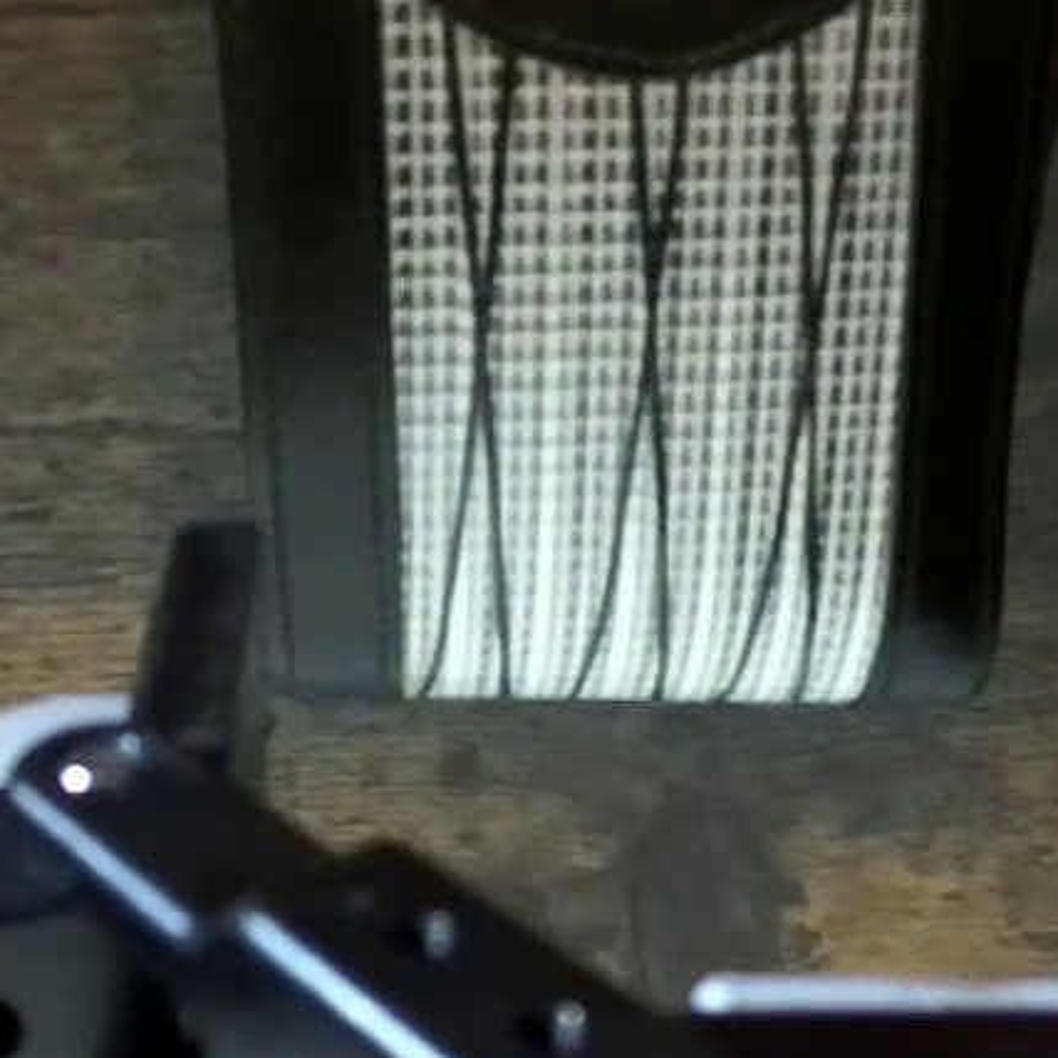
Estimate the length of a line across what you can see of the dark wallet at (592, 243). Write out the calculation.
Actual size ≈ 8.9 cm
Edges: (237, 253), (1032, 232)
Size in the image = √((1032 - 237)² + (253 - 232)²) = 795 px
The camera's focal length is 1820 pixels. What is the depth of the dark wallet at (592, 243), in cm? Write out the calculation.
Distance = focal length · actual size / size in the image = 1820 · 8.9 / 795 = 20.4 cm
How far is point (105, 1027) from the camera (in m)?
0.118
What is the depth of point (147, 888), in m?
0.103
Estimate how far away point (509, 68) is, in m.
0.191
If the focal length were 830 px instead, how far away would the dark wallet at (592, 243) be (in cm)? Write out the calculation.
Distance = focal length · actual size / size in the image = 830 · 8.9 / 795 = 9.3 cm
